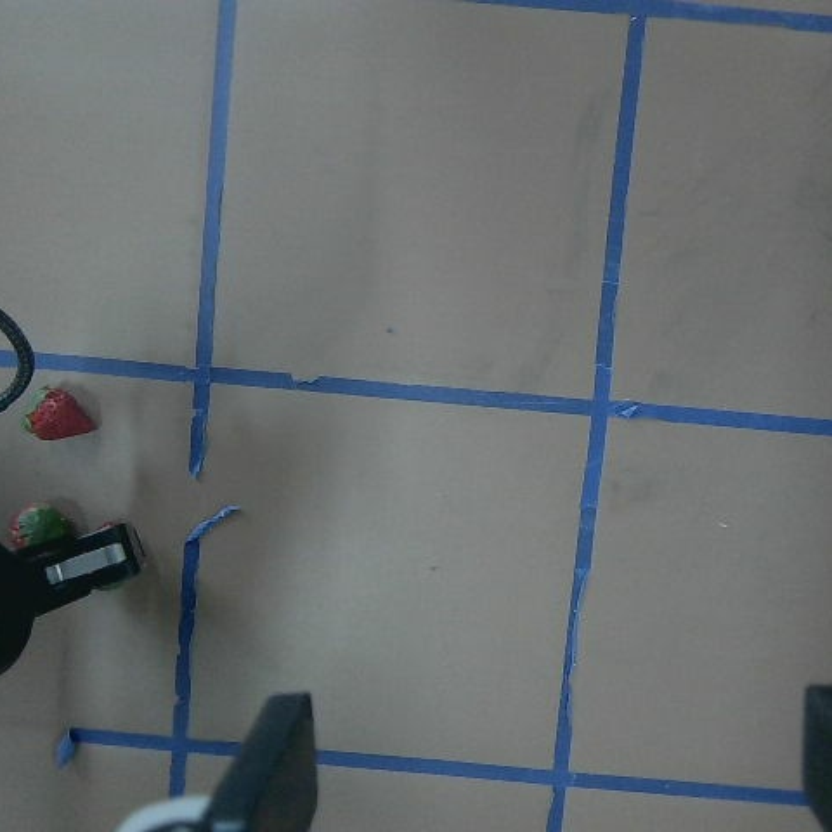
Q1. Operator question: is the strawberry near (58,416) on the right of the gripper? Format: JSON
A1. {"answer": false}

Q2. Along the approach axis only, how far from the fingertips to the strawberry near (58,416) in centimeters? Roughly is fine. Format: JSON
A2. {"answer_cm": 31}

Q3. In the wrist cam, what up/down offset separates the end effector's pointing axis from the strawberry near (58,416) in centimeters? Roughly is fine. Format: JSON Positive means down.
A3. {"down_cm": -3}

